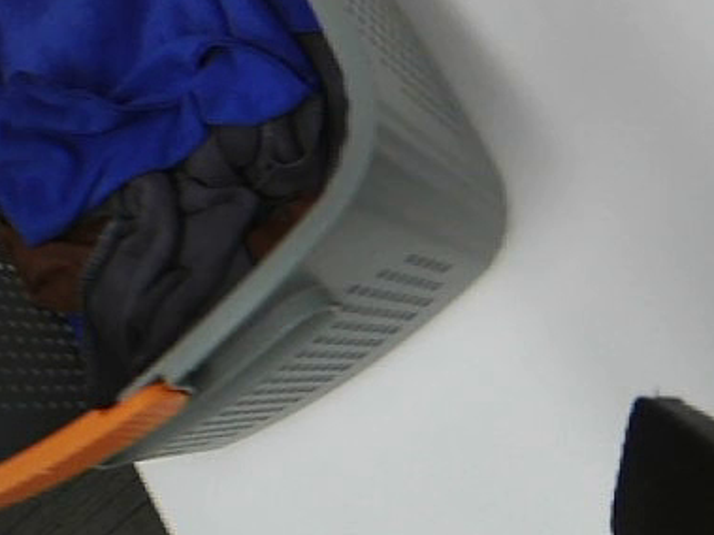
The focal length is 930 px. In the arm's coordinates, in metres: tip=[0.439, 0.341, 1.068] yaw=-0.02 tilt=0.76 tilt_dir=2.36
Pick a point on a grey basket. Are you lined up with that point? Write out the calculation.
Grey basket: at (404, 191)
Where the gripper would land if it went straight down: (682, 393)
Error right in the picture ≈ -0.062 m
Error up in the picture ≈ 0.071 m
Picture right, in the arm's axes = (cos(yaw), sin(yaw)) = (cos(-0.02), sin(-0.02)) = (1.000, -0.020)
Picture up, in the arm's axes = (-sin(yaw), cos(yaw)) = (0.020, 1.000)
Move = error right * picture right + error up * picture up = -0.062 * (1.000, -0.020) + 0.071 * (0.020, 1.000) = (-0.061, 0.072) m
New position = tip + move = (0.439, 0.341) + (-0.061, 0.072) = (0.378, 0.413) m
Distance to move = sqrt((-0.061)^2 + 0.072^2) = 0.094 m
Lined up (within 0.02 m)? 0.094 >= 0.02, so no
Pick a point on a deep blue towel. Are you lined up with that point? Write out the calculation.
Deep blue towel: at (110, 12)
Where the gripper would land if it went straight down: (682, 393)
Error right in the picture ≈ -0.263 m
Error up in the picture ≈ 0.197 m
Picture right, in the arm's axes = (cos(yaw), sin(yaw)) = (cos(-0.02), sin(-0.02)) = (1.000, -0.020)
Picture up, in the arm's axes = (-sin(yaw), cos(yaw)) = (0.020, 1.000)
Move = error right * picture right + error up * picture up = -0.263 * (1.000, -0.020) + 0.197 * (0.020, 1.000) = (-0.259, 0.202) m
New position = tip + move = (0.439, 0.341) + (-0.259, 0.202) = (0.180, 0.543) m
Distance to move = sqrt((-0.259)^2 + 0.202^2) = 0.328 m
Lined up (within 0.02 m)? 0.328 >= 0.02, so no
